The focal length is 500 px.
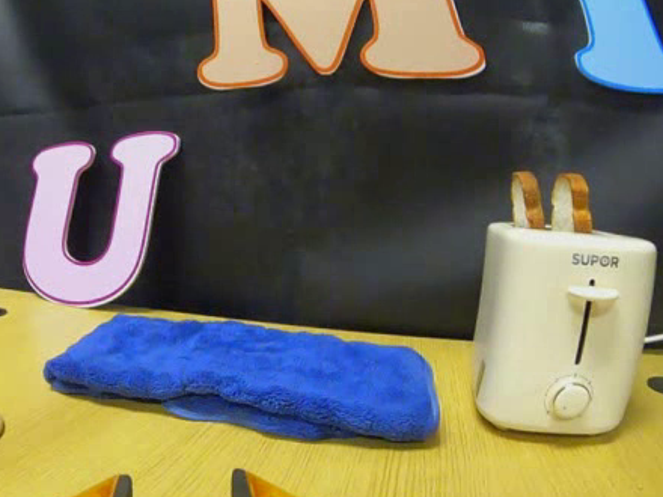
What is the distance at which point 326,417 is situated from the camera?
32.8 cm

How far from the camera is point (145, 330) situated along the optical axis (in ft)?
1.569

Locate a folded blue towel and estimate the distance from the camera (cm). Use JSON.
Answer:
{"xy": [246, 392], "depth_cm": 33.9}

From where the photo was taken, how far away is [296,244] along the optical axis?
649mm

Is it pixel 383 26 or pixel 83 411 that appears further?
pixel 383 26

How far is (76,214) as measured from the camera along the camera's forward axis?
71.2 centimetres

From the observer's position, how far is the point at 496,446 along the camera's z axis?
0.333m

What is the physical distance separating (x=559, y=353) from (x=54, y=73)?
84.3 centimetres

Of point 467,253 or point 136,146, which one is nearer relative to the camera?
point 467,253

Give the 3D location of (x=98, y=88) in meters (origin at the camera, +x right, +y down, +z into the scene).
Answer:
(-0.354, -0.301, 0.669)

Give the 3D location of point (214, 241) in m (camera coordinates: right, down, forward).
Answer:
(-0.167, -0.011, 0.679)

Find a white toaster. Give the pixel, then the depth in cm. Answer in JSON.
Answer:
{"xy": [565, 324], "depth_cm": 32.4}

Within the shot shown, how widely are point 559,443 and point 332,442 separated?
18.7 centimetres

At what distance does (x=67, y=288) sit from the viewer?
672mm

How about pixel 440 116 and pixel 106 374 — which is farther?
pixel 440 116

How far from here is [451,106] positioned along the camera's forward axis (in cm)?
56.0

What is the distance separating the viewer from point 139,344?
43.0 centimetres

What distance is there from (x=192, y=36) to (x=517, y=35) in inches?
17.33

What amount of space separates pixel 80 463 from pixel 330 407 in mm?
180
